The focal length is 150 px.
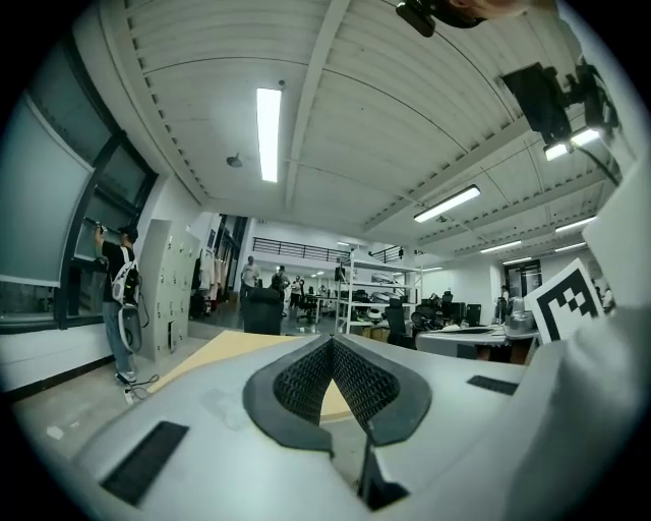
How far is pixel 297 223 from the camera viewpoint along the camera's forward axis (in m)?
3.262

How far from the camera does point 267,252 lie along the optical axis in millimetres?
4623

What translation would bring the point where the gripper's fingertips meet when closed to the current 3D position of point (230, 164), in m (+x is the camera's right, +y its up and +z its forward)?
(-1.120, 1.117, 1.276)

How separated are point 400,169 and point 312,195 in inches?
59.67

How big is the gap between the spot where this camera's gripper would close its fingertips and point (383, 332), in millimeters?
3128

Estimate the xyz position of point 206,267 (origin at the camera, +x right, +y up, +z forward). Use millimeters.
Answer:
(-2570, -158, 2728)

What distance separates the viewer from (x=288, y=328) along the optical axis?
3234 mm

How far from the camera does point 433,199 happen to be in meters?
2.296

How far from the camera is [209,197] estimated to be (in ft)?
8.735

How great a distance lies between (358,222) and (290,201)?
164.4 centimetres

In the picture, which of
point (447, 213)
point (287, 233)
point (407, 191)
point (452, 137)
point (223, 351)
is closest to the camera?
point (223, 351)

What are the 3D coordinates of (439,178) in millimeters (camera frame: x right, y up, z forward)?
(1517, 1123, 1732)

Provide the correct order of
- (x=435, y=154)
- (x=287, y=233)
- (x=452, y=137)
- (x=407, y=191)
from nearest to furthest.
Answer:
(x=452, y=137), (x=435, y=154), (x=407, y=191), (x=287, y=233)

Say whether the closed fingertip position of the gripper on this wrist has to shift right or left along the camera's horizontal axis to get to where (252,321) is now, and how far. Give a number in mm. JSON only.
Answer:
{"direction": "left", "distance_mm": 865}

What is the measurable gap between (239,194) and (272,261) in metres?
2.379

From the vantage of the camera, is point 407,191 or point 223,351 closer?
point 223,351

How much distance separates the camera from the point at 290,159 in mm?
1631

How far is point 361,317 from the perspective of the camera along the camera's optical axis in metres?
2.925

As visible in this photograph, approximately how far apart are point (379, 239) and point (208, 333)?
4346mm

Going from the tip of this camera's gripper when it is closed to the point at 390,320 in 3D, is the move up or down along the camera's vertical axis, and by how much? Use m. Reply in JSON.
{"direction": "down", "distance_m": 0.950}

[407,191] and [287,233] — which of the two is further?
[287,233]

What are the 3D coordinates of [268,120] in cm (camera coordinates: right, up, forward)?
(-51.0, 114.3, 96.2)

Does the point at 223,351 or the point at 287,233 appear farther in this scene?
the point at 287,233

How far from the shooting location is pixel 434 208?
2005mm

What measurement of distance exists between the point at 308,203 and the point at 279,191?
603 mm

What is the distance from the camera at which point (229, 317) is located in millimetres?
3275

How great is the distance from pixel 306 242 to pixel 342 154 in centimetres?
362.6
